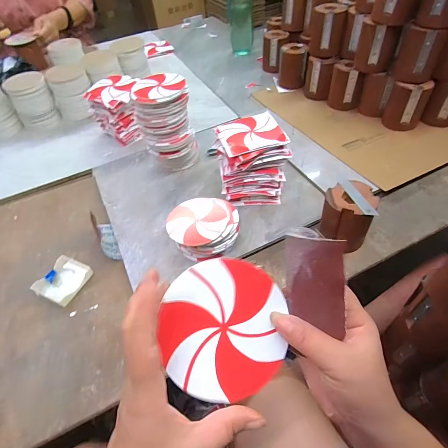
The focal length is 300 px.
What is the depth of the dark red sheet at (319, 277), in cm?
22.1
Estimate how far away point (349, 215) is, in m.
0.471
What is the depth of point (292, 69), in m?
0.834
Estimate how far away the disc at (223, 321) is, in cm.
22.9
